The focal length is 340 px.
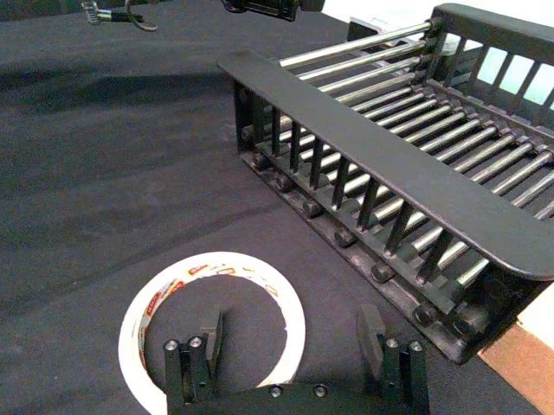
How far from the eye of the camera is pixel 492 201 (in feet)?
0.41

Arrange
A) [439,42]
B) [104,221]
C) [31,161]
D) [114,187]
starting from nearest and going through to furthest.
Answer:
[104,221] → [114,187] → [31,161] → [439,42]

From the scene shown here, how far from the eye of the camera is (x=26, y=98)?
37.5 cm

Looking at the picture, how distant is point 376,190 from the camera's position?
0.18 meters

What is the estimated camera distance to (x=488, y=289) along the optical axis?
0.14 meters

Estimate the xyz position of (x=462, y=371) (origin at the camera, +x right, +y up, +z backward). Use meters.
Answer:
(0.090, -0.078, -0.166)

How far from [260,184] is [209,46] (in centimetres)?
32.9

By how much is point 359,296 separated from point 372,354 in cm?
4.5

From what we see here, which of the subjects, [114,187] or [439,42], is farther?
[439,42]

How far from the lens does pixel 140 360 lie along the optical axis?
0.16 m

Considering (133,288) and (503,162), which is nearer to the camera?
(133,288)

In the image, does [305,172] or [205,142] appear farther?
[205,142]

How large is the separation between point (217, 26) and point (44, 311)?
52.3cm

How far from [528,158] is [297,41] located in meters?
0.35

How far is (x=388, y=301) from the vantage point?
19.4cm

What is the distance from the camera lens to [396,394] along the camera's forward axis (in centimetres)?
13.9

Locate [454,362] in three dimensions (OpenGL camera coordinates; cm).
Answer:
(8.7, -7.5, -16.8)

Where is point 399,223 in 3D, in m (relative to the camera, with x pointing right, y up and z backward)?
(0.061, -0.006, -0.173)

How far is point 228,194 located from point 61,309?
0.13 meters

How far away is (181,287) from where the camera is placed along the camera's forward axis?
196 millimetres

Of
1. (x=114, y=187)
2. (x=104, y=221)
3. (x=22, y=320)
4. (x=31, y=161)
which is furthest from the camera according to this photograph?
(x=31, y=161)

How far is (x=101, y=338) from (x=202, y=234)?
84mm

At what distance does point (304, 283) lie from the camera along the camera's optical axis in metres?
0.20
